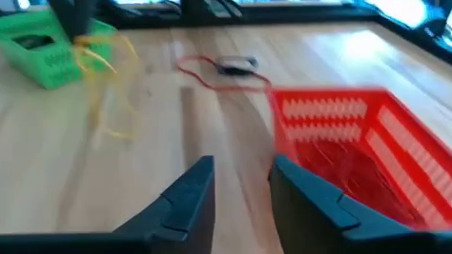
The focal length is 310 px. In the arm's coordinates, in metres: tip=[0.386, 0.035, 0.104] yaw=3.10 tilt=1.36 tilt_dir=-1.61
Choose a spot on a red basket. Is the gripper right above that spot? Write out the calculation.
Red basket: pixel (349, 133)
Where the gripper would land: below the picture
Gap right in the picture ≈ 0.115 m
Gap up in the picture ≈ 0.159 m
Picture right, in the arm's axes = (cos(yaw), sin(yaw)) = (cos(3.10), sin(3.10)) = (-0.999, 0.042)
Picture up, in the arm's axes = (-sin(yaw), cos(yaw)) = (-0.042, -0.999)
Move = gap right × picture right + gap up × picture up = 0.115 × (-0.999, 0.042) + 0.159 × (-0.042, -0.999) = (-0.122, -0.154) m
Target = tip + move = (0.386, 0.035) + (-0.122, -0.154) = (0.264, -0.119) m
Distance to move = √((-0.122)² + (-0.154)²) = 0.196 m
Lined up (within 0.02 m)? 0.196 ≥ 0.02, so no
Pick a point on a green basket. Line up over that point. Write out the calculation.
Green basket: pixel (46, 63)
Where the gripper would land: below the picture
Gap right in the picture ≈ -0.211 m
Gap up in the picture ≈ 0.250 m
Picture right, in the arm's axes = (cos(yaw), sin(yaw)) = (cos(3.10), sin(3.10)) = (-0.999, 0.042)
Picture up, in the arm's axes = (-sin(yaw), cos(yaw)) = (-0.042, -0.999)
Move = gap right × picture right + gap up × picture up = -0.211 × (-0.999, 0.042) + 0.250 × (-0.042, -0.999) = (0.200, -0.259) m
Target = tip + move = (0.386, 0.035) + (0.200, -0.259) = (0.586, -0.224) m
Distance to move = √(0.200² + (-0.259)²) = 0.327 m
Lined up already (within 0.02 m)? 0.327 ≥ 0.02, so no
